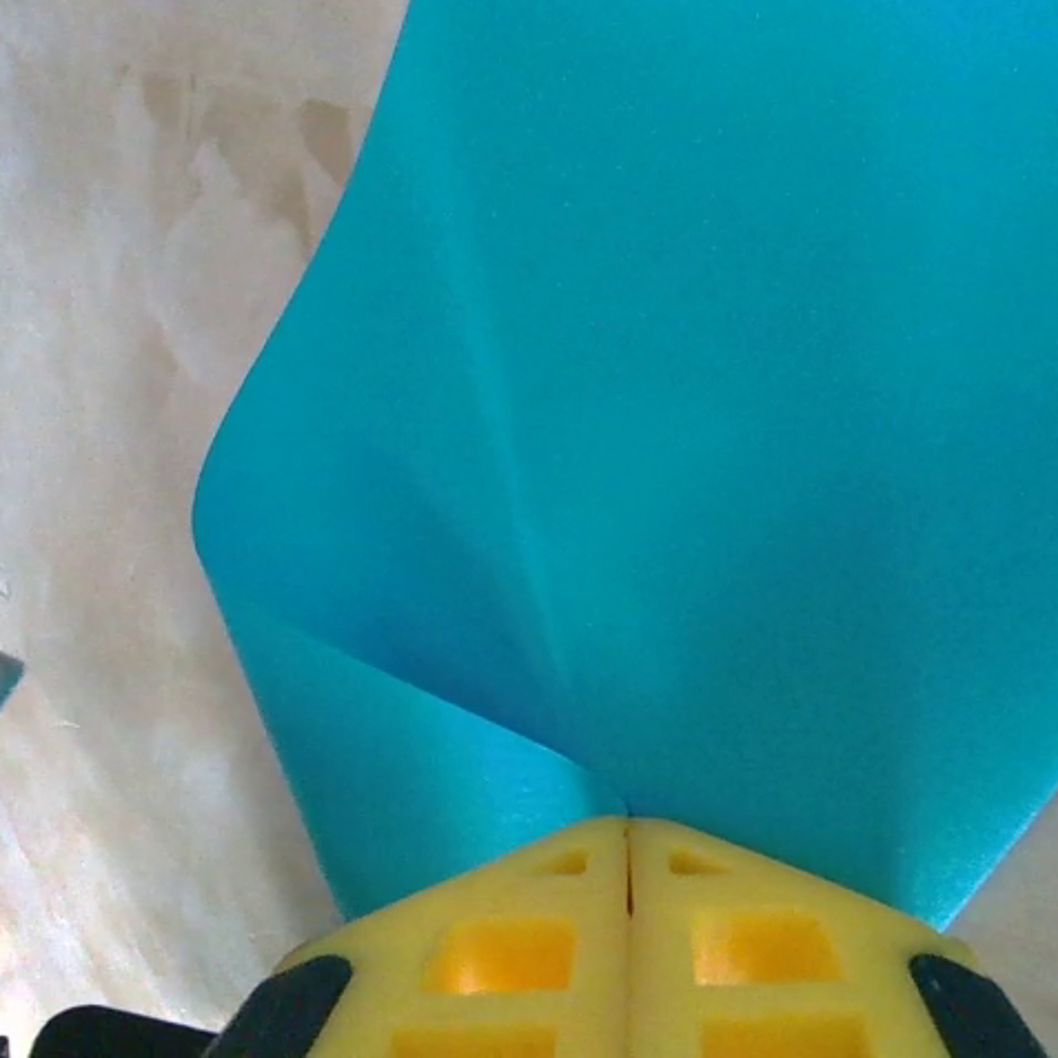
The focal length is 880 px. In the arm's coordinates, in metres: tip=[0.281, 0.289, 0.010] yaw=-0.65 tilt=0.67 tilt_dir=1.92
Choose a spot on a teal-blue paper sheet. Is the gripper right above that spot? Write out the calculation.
Teal-blue paper sheet: at (799, 393)
Going straight down, the gripper lands at: (632, 861)
Error right in the image ≈ 0.018 m
Error up in the image ≈ 0.049 m
Image right, in the arm's axes = (cos(yaw), sin(yaw)) = (cos(-0.65), sin(-0.65)) = (0.796, -0.605)
Image up, in the arm's axes = (-sin(yaw), cos(yaw)) = (0.605, 0.796)
Move = error right × image right + error up × image up = 0.018 × (0.796, -0.605) + 0.049 × (0.605, 0.796) = (0.044, 0.028) m
New position = tip + move = (0.281, 0.289) + (0.044, 0.028) = (0.325, 0.317) m
Length of the move = √(0.044² + 0.028²) = 0.052 m
Lined up (within 0.02 m)? 0.052 ≥ 0.02, so no
